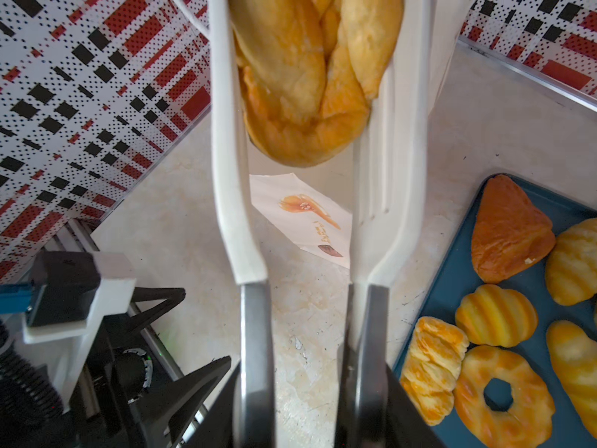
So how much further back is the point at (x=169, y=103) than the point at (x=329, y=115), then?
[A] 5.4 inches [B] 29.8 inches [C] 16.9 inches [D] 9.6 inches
C
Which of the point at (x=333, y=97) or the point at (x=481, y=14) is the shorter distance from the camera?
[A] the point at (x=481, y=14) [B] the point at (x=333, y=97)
B
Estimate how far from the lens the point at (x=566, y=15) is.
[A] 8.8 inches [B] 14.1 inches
B
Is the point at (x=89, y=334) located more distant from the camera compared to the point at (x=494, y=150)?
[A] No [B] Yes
A
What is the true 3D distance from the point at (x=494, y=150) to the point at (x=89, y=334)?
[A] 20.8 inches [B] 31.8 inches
A
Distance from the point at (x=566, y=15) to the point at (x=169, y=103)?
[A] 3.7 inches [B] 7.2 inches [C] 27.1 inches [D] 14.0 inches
C
